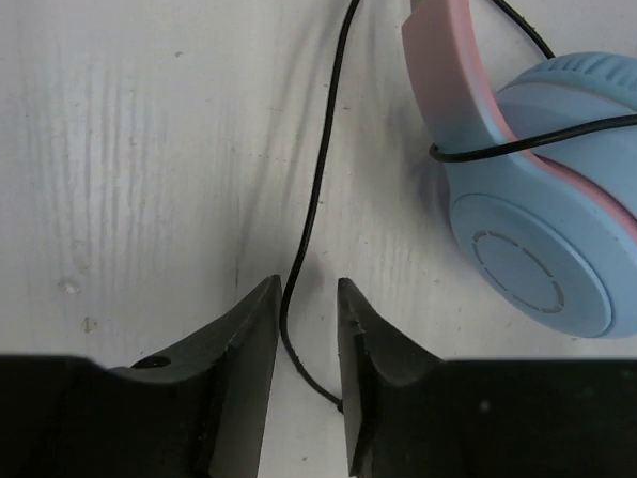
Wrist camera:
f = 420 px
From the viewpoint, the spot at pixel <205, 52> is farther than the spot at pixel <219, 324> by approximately 39 mm.
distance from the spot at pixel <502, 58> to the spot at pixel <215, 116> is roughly 111 mm
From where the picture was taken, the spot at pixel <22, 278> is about 138 mm away.
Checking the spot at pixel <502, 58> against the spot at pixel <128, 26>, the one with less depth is the spot at pixel <128, 26>.
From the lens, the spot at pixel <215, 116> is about 141 mm away.
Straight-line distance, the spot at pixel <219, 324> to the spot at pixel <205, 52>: 91 mm.
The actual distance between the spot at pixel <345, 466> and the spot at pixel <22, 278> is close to 145 mm.
